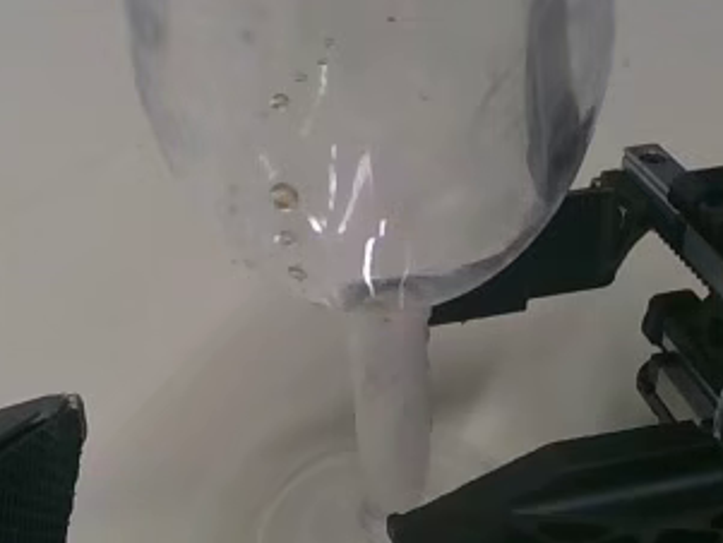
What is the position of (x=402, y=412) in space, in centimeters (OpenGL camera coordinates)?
(0.8, -2.8, -18.7)

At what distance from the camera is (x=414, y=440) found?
19.7 centimetres

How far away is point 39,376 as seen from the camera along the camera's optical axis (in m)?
0.27

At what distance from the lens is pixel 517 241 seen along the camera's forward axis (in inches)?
5.75

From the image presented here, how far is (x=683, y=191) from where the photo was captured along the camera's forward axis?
18.9 centimetres

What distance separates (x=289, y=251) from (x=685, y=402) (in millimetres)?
100

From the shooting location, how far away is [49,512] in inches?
3.47

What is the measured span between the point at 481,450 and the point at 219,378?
7.7 cm

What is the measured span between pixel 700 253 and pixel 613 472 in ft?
0.17

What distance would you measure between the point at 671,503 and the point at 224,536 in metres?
0.12

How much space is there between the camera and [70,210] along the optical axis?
344 mm

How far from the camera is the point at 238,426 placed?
0.26 m

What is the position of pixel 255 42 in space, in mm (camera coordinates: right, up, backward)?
(-14, 30, -128)

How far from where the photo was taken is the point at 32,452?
0.279ft

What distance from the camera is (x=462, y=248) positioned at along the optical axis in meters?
0.14

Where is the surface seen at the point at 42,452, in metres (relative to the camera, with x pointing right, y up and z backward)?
(-0.030, -0.017, -0.088)
